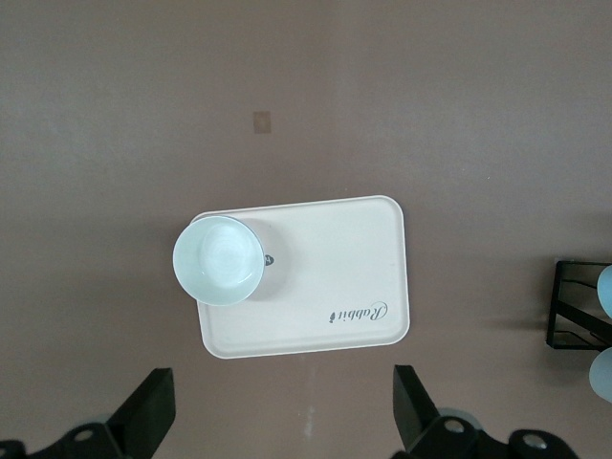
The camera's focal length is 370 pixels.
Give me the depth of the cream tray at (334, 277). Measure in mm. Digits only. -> 540
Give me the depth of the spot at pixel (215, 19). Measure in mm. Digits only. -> 495
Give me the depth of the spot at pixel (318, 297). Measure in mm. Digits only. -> 544
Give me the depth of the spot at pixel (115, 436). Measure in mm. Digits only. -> 110
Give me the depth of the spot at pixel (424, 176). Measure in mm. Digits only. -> 520
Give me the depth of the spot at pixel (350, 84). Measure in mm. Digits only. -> 504
